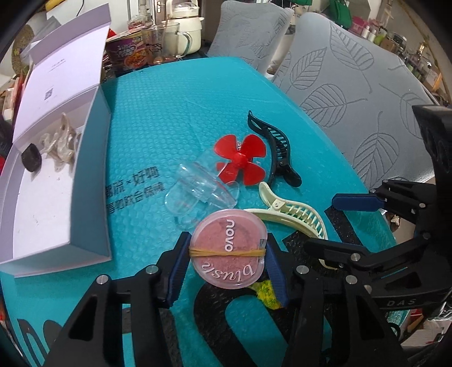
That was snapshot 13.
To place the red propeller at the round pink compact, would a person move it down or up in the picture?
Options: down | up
down
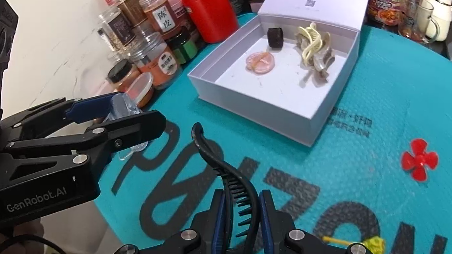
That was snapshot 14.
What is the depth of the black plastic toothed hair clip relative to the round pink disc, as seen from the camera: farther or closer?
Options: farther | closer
closer
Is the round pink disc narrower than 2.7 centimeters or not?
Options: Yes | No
No
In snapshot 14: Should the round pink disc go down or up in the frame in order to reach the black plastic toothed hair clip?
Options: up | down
down
